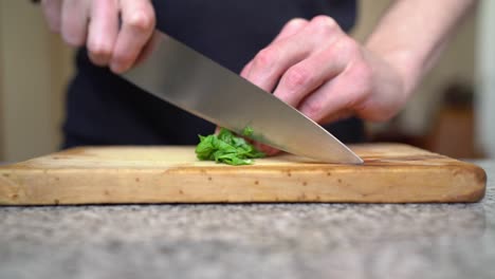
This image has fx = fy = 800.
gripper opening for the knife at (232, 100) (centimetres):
4.2
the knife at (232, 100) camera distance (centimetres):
64.6
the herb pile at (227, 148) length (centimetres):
5.4
